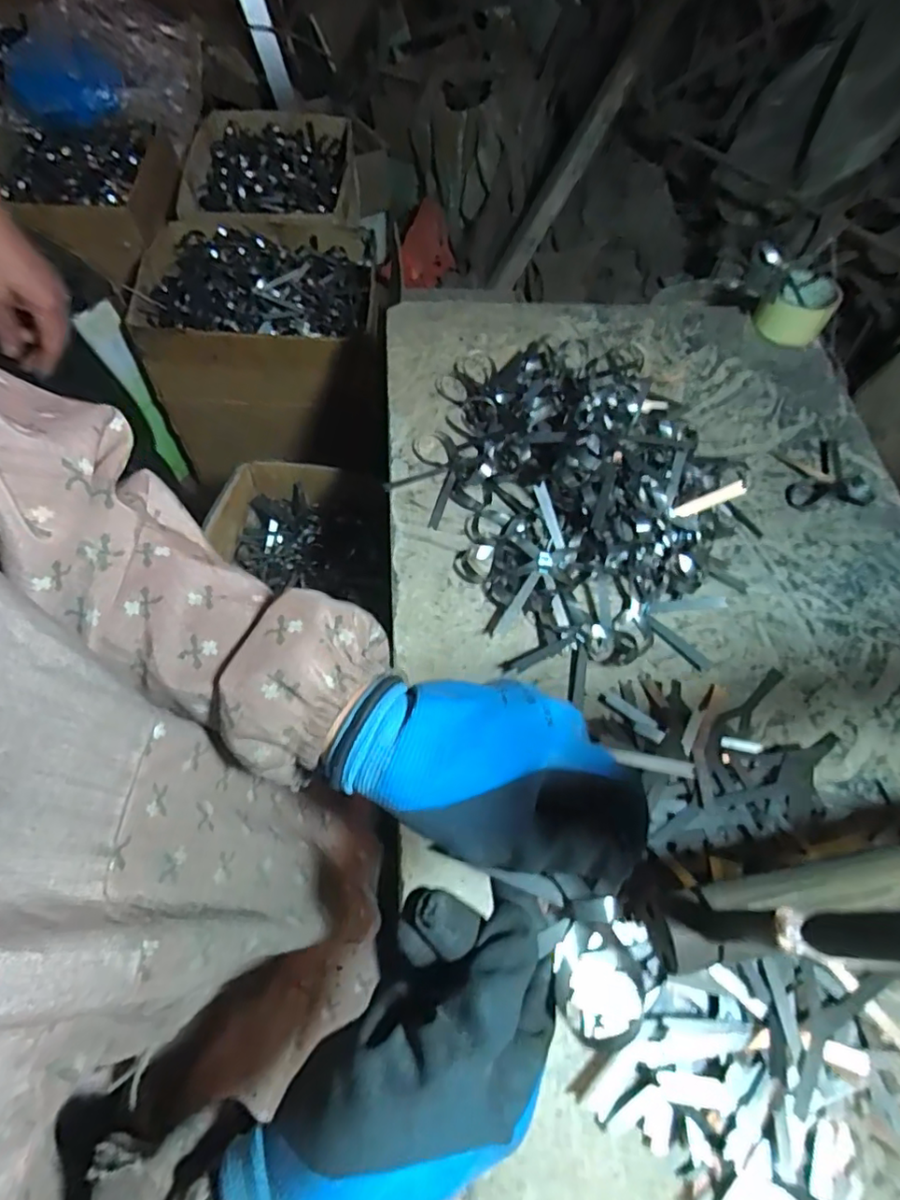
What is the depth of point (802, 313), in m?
0.733
